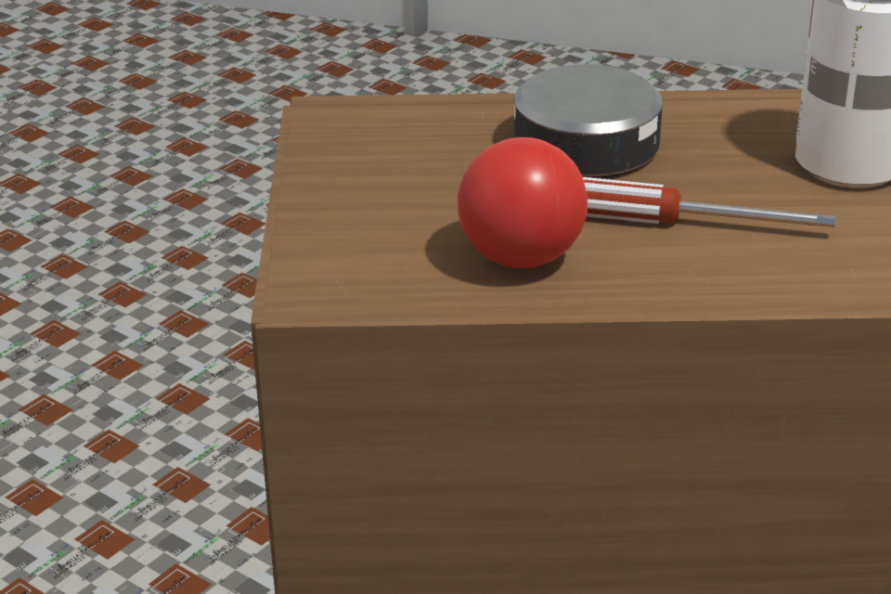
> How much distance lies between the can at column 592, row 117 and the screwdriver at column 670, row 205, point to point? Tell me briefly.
Best guess: 7.7 cm.
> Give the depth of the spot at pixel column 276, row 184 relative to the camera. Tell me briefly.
Depth: 93.2 cm.
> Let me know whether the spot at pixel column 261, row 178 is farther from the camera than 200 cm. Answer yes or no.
Yes
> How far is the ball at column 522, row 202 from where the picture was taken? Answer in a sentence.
Its depth is about 81.2 cm.
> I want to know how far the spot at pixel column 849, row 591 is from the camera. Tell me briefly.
Maybe 91.4 cm.
